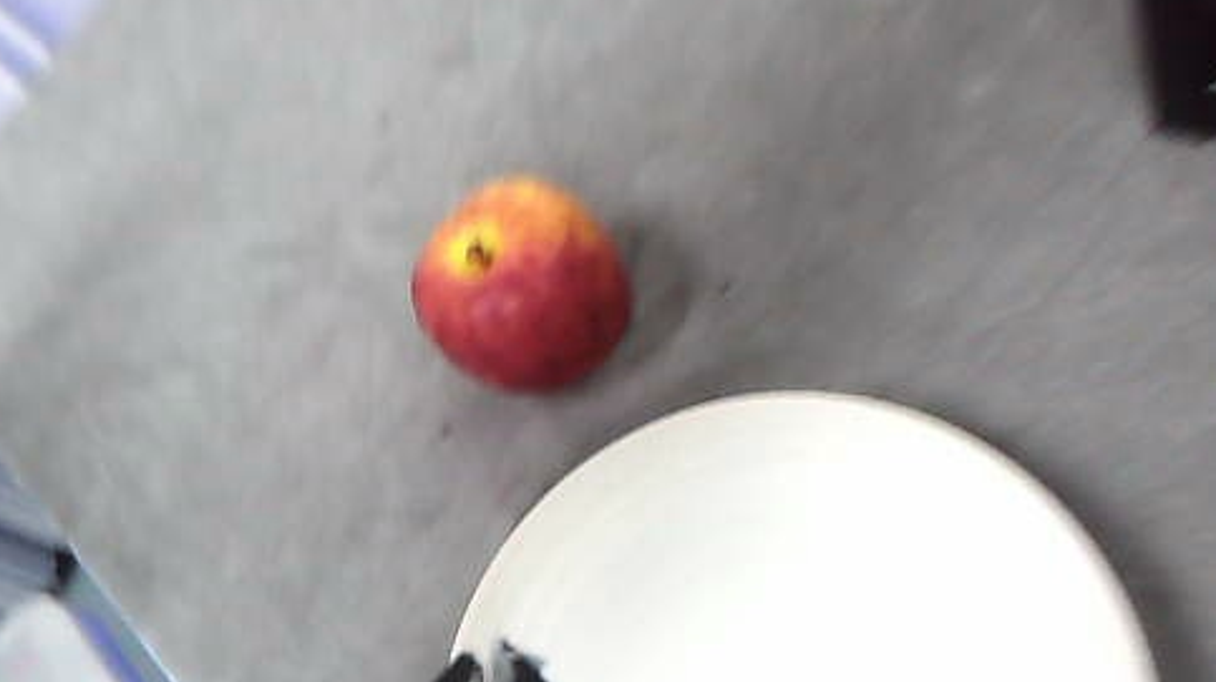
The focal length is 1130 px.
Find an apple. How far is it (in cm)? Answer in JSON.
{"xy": [519, 285], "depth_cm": 37.8}
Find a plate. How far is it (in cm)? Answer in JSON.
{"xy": [827, 620], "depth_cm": 34.3}
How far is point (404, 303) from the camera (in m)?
0.492
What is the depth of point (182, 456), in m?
0.528
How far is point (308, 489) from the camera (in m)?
0.477
